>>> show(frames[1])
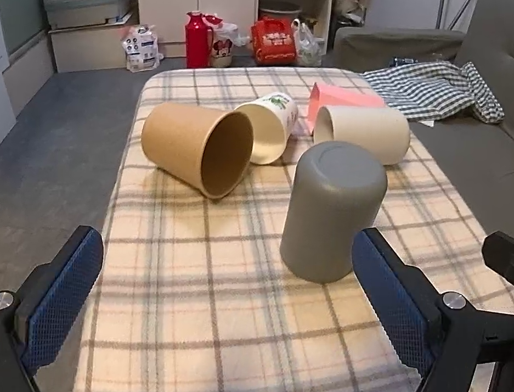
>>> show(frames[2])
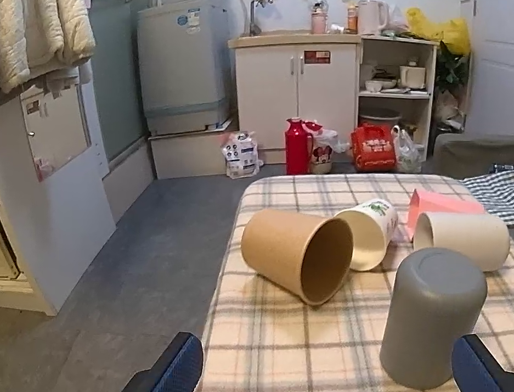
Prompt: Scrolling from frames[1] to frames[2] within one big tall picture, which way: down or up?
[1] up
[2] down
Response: [1]

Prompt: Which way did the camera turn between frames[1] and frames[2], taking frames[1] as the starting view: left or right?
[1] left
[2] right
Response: [1]

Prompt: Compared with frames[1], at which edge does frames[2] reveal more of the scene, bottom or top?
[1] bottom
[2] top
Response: [2]

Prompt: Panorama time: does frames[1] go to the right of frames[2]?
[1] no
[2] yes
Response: [2]

